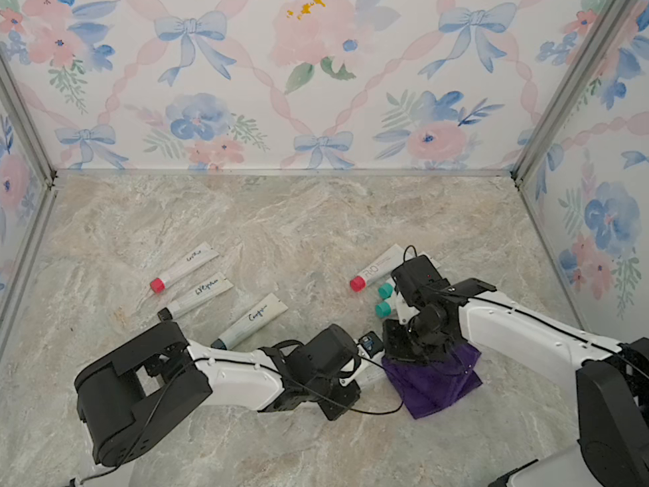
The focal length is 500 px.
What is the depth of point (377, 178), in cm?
123.0
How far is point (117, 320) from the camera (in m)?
0.985
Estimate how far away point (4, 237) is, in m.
1.084
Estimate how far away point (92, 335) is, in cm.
96.2
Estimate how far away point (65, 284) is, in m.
1.030
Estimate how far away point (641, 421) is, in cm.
44.9
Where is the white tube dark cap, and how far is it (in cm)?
(210, 288), 101.3 cm
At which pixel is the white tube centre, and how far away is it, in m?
(271, 308), 0.989 m
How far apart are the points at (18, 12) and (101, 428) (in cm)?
81.2
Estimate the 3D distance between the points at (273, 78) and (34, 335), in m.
0.714
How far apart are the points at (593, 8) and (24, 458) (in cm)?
130.5
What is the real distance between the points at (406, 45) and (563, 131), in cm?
42.8
